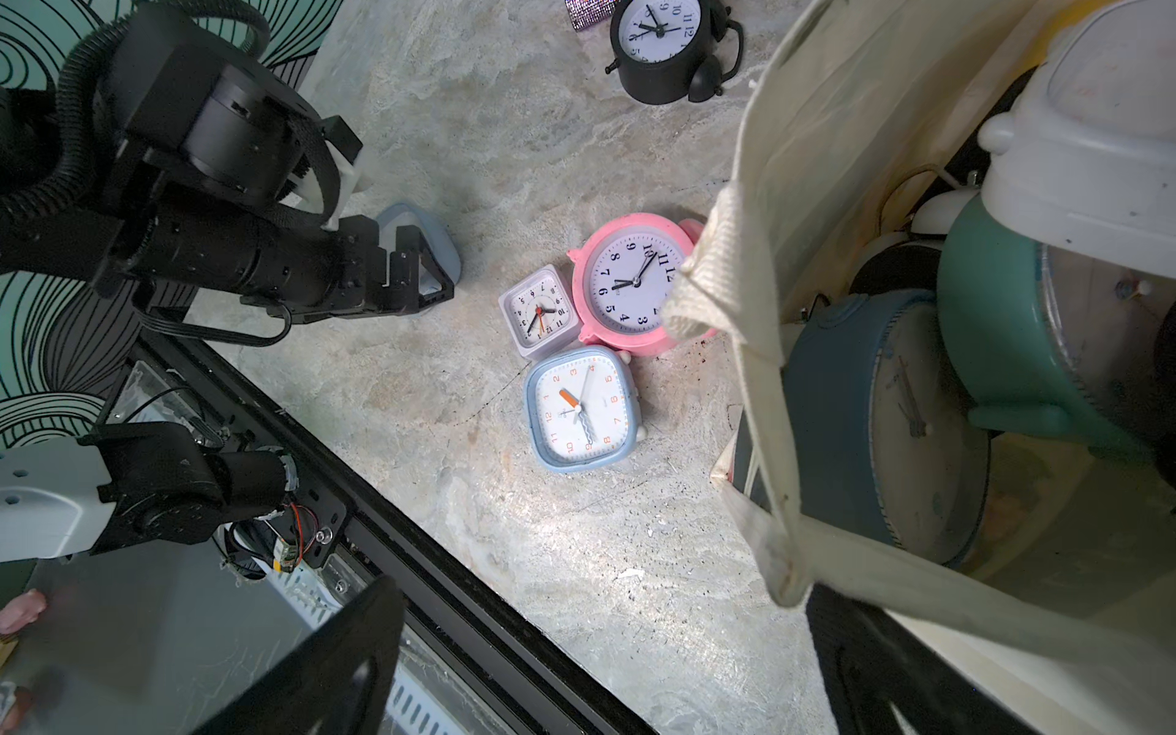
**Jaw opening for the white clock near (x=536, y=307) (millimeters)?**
64 millimeters

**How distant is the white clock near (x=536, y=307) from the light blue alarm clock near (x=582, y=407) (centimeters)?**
9.3 centimeters

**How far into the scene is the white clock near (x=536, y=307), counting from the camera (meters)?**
0.368 meters

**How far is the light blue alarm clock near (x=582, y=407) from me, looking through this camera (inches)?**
13.6 inches

